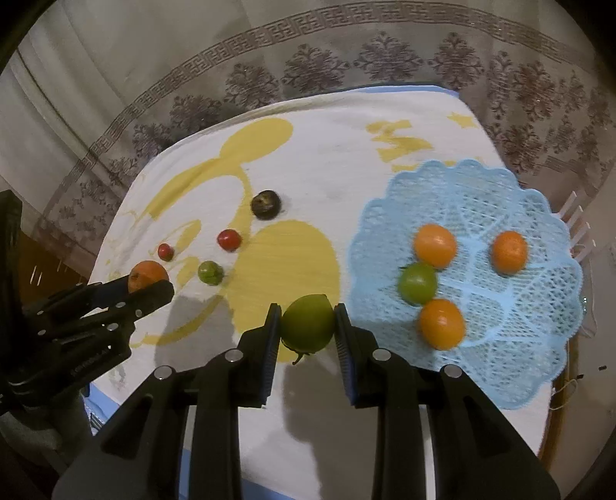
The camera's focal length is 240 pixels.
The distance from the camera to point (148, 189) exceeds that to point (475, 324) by two hundred eighty-three millimetres.
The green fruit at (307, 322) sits one hundred nine millimetres from the camera.
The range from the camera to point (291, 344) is one hundred twelve millimetres.
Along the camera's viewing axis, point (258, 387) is sixty-six millimetres out.
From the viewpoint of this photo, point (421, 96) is three hundred three millimetres away.
